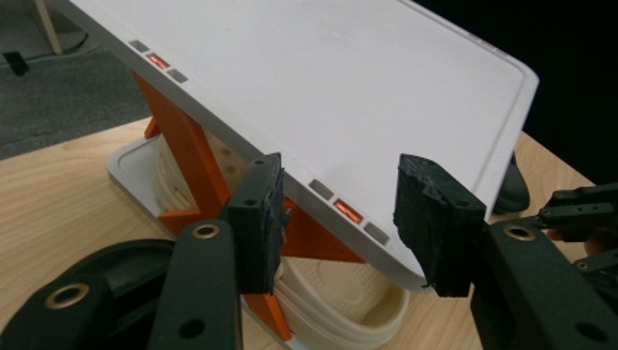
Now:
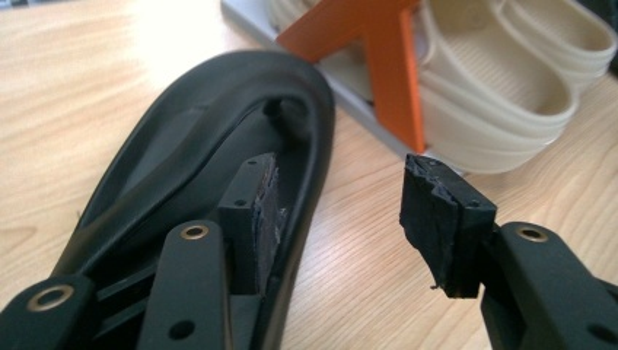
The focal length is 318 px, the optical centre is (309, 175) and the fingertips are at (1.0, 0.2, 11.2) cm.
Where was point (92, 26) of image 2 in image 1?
out of view
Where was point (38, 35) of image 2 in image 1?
out of view
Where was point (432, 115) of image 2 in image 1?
[289, 314]
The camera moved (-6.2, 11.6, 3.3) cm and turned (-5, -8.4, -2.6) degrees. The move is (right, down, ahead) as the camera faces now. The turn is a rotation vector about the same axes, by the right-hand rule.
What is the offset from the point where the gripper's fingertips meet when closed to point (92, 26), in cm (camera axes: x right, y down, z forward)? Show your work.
Match in image 1: out of view, so can't triangulate
Depth ≈ 24.6 cm
Right of the camera ≈ -17.0 cm
Down from the camera ≈ -11.6 cm
From the fingertips = (right, down, depth) - fingertips = (-17.0, -11.6, 24.6) - (1.0, 0.2, 11.2) = (-18.0, -11.8, 13.4) cm
Is that point where the fingertips would close? no
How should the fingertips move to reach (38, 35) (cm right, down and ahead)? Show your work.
Match in image 1: out of view, so can't triangulate
Depth ≈ 23.2 cm
Right of the camera ≈ -20.0 cm
Down from the camera ≈ -10.3 cm
From the fingertips = (right, down, depth) - fingertips = (-20.0, -10.3, 23.2) - (1.0, 0.2, 11.2) = (-21.0, -10.5, 12.0) cm
Is that point where the fingertips would close? no
